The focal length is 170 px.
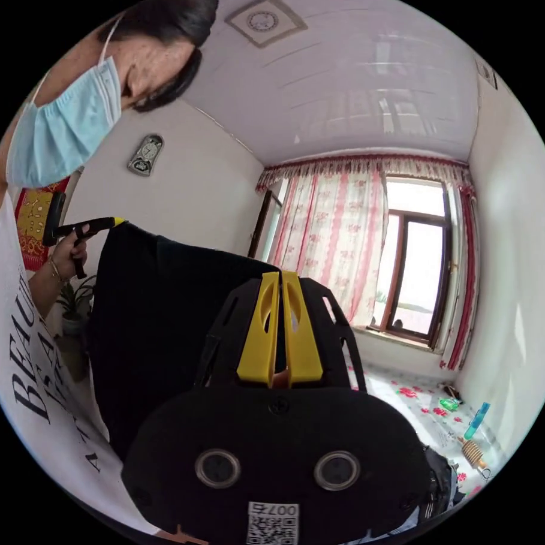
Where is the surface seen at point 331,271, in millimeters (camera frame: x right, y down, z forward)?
(656, -16, 1790)

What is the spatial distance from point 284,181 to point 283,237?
877mm

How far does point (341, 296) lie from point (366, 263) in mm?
434

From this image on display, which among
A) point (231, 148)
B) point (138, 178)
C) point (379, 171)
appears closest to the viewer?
point (138, 178)

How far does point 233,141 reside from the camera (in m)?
1.89

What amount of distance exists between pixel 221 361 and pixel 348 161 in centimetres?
242.1

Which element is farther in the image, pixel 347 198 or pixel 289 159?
pixel 289 159

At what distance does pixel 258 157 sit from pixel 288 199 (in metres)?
0.88

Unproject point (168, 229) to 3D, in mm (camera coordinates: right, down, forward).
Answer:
(-1143, -473, 1620)

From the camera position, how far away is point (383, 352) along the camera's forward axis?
1353mm

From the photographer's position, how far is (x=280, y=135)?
68.41 inches

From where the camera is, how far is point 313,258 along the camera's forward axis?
1922 millimetres

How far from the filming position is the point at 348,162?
5.716ft

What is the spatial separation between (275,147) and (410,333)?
285.7cm

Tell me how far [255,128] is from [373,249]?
2020mm

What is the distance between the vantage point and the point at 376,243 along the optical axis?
5.065 ft

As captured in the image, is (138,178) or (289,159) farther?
(289,159)

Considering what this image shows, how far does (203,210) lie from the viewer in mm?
1882

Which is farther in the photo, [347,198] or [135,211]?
[347,198]

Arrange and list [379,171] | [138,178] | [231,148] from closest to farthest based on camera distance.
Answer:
[138,178], [379,171], [231,148]

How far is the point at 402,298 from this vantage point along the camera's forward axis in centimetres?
149.0

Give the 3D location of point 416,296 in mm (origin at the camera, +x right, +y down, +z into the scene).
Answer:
(1552, 250, 1407)

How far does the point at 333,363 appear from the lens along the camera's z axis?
6.0cm
